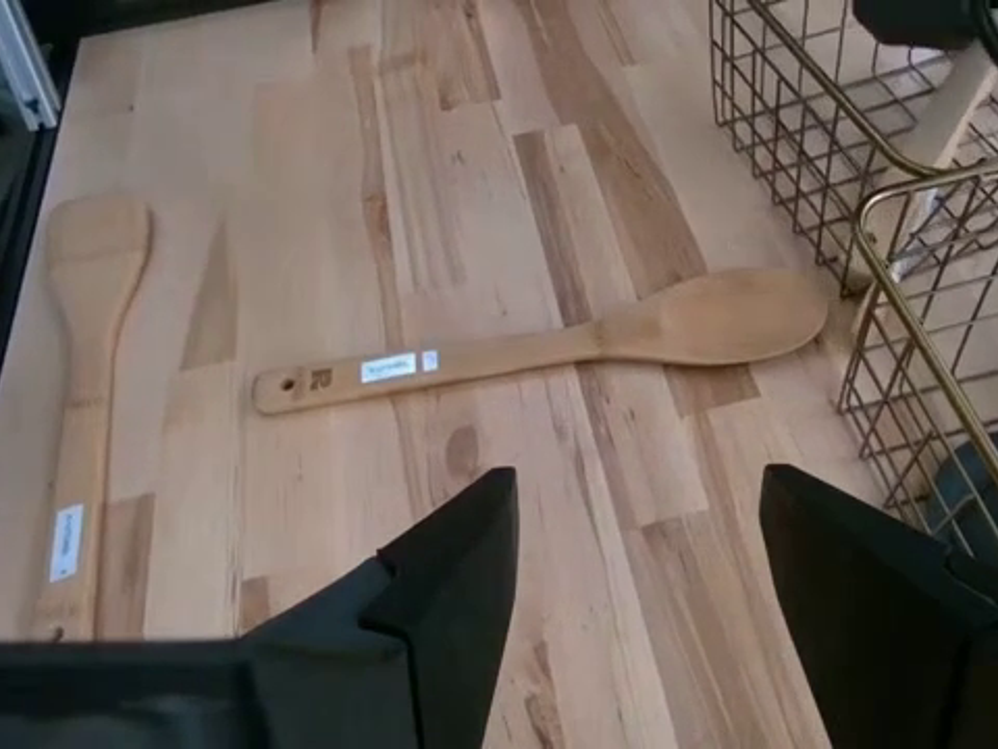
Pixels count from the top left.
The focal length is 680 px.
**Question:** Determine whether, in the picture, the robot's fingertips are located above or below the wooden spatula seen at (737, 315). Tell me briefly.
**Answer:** The robot's fingertips appear below the wooden spatula seen at (737, 315) in the picture.

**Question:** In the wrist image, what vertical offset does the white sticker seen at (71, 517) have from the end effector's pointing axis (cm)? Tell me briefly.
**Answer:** A correction of 12.4 cm down.

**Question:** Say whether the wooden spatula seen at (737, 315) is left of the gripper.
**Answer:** nope

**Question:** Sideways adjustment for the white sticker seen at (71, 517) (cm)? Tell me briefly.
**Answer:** It's 26.3 cm to the left.

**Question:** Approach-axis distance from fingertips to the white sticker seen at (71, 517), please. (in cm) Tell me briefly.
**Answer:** The white sticker seen at (71, 517): 18.5 cm.

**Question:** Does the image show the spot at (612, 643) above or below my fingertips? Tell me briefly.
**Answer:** In the image, the spot at (612, 643) is below the fingertips.

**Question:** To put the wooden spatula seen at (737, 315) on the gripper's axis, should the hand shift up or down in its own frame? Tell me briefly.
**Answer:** Move the gripper down.

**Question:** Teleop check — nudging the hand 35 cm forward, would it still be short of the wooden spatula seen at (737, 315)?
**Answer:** nope

